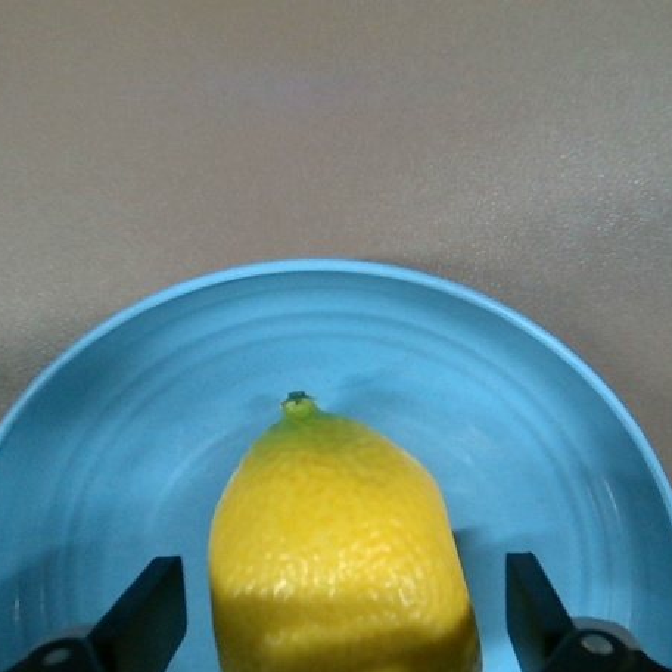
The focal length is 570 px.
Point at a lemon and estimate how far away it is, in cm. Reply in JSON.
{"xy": [345, 569], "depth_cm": 10.8}
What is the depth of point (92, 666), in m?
0.101
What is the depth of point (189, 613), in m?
0.161
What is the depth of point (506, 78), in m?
0.156
